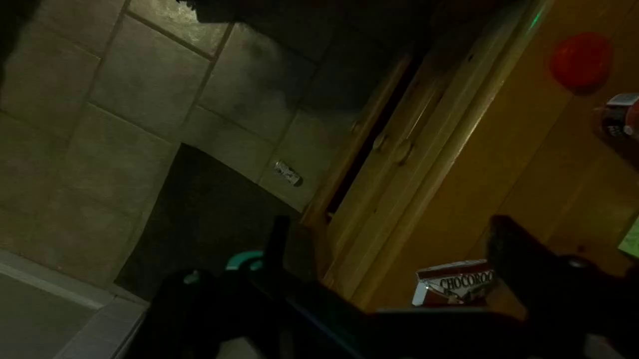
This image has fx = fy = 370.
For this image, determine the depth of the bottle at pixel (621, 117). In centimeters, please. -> 38.7 centimeters
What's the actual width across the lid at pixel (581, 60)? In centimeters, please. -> 6.1 centimeters
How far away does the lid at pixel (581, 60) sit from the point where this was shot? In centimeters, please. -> 38.6 centimeters
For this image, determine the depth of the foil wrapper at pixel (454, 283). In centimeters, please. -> 41.1 centimeters
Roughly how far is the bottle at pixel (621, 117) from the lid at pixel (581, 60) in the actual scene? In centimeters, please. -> 7.4 centimeters
